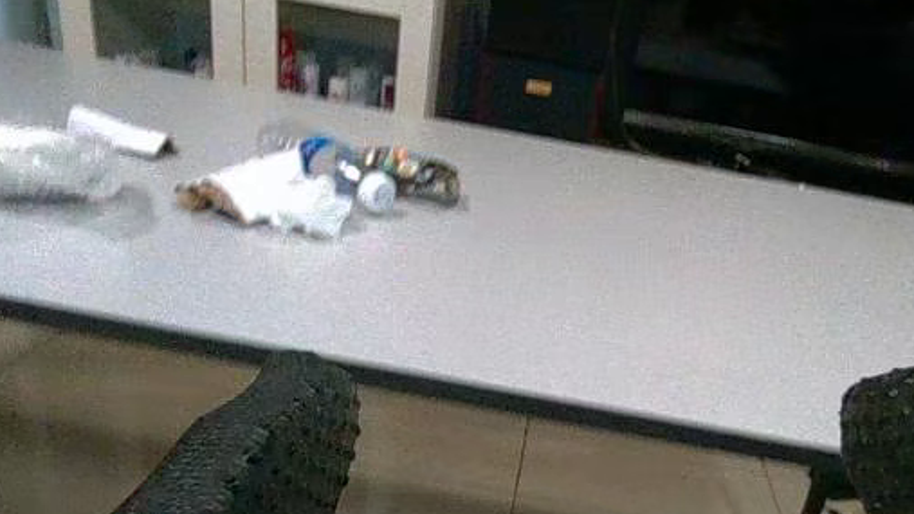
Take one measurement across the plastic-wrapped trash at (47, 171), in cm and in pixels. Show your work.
Physical size ≈ 5.0 cm
Opposite edges: (47, 130), (47, 201)
Size in the image = 201 - 130 = 71 px
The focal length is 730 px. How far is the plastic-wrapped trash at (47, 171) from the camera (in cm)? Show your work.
Distance from the camera = focal length · physical size / size in the image = 730 · 5.0 / 71 = 51.4 cm
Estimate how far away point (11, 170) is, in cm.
49.2
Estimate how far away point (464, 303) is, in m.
0.49
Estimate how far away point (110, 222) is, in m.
0.51
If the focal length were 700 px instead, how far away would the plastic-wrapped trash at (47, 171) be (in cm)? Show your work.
Distance from the camera = focal length · physical size / size in the image = 700 · 5.0 / 71 = 49.3 cm
